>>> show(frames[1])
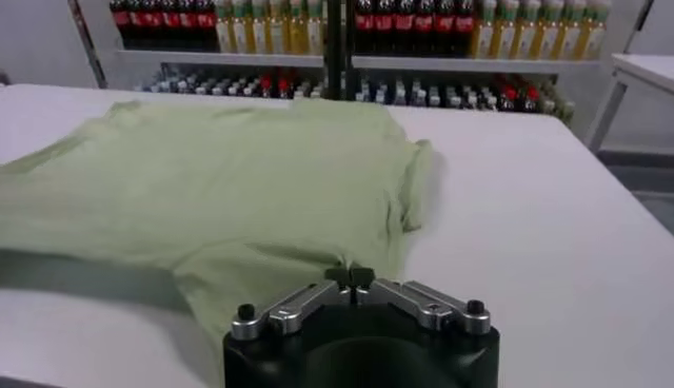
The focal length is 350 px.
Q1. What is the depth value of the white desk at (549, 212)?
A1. 42 centimetres

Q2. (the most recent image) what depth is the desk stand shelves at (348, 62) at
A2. 131 centimetres

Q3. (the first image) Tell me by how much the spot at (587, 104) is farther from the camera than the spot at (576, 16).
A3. 21 centimetres

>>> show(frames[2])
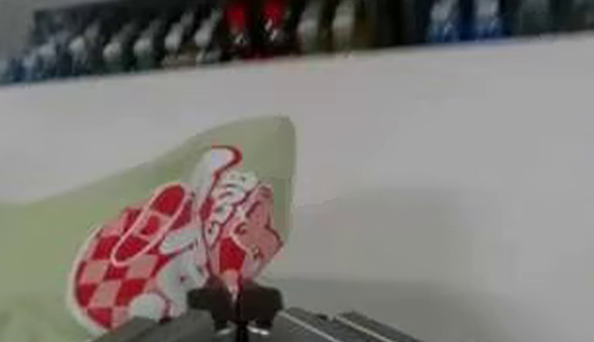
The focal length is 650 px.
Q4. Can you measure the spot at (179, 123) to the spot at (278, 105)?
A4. 8 centimetres

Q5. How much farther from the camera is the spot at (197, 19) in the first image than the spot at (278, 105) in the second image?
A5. 86 centimetres

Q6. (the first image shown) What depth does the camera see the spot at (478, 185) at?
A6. 46 centimetres

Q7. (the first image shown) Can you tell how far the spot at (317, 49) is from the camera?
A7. 135 centimetres

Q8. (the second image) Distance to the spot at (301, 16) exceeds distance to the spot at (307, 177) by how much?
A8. 97 centimetres

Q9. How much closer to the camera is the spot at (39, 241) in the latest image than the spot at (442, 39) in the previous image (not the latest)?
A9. 92 centimetres

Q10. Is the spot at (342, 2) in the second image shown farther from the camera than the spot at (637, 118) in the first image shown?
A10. No

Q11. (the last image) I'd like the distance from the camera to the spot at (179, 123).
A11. 50 centimetres

